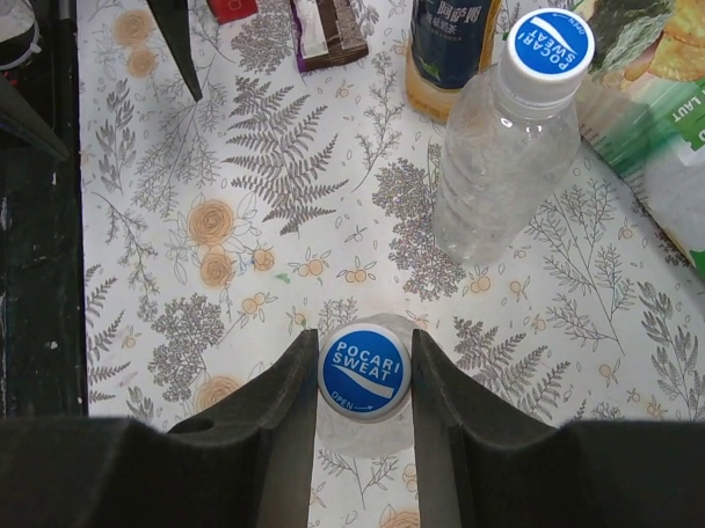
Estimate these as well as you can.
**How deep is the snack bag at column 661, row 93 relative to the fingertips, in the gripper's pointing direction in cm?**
Approximately 18.2 cm.

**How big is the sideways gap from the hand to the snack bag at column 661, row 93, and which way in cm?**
17.5 cm right.

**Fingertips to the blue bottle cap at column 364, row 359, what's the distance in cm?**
Approximately 1.6 cm.

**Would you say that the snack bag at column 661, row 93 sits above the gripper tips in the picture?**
Yes.

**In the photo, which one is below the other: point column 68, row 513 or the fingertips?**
Point column 68, row 513.

